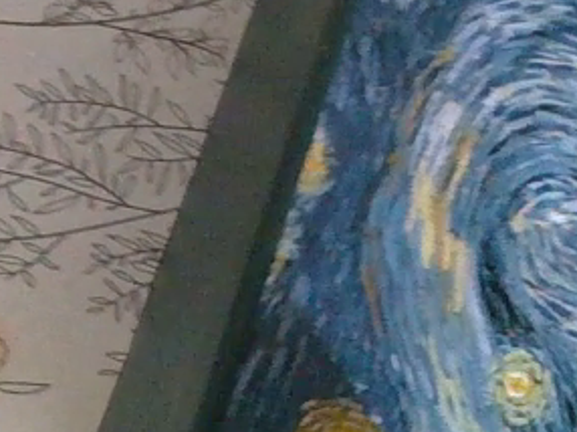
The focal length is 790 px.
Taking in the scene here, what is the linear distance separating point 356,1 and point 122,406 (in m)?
0.08

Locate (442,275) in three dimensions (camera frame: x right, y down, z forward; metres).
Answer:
(0.020, 0.008, 0.107)

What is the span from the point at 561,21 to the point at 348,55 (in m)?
0.04

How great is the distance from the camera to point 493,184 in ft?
0.36

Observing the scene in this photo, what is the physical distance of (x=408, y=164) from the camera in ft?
0.35

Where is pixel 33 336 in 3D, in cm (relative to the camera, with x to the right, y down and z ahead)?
(-5.1, 2.4, 15.3)

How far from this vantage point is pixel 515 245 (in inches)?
4.37

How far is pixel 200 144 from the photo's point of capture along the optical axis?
17.4 centimetres

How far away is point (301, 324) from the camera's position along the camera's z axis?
0.326ft

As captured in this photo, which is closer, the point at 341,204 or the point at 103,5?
the point at 341,204

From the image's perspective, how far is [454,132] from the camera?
0.362 ft

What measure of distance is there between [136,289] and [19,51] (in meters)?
0.06

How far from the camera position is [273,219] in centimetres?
10.0

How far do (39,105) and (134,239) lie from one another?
0.114 feet

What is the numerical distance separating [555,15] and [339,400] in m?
0.06

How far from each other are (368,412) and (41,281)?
0.08 m

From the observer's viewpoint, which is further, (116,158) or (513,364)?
(116,158)

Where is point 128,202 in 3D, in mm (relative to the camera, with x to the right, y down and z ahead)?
(-34, -3, 165)

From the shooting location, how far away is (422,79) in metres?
0.11

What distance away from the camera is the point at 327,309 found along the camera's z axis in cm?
10.1
